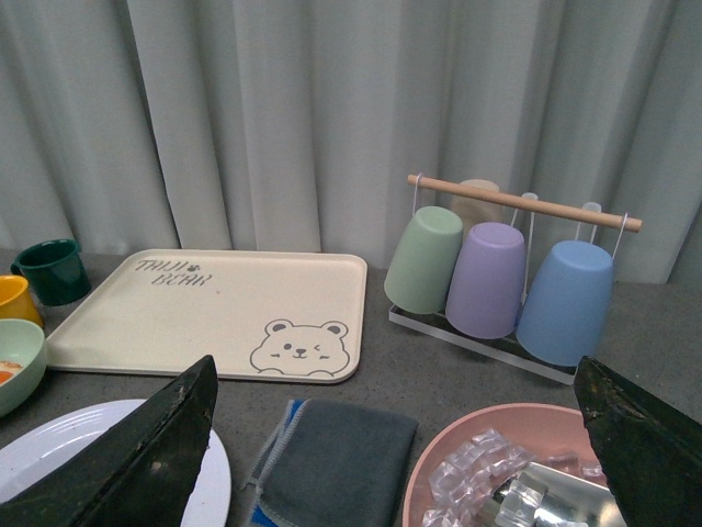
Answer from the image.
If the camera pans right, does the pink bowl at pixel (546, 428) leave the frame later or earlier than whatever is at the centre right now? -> later
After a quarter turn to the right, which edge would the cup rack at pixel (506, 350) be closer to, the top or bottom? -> bottom
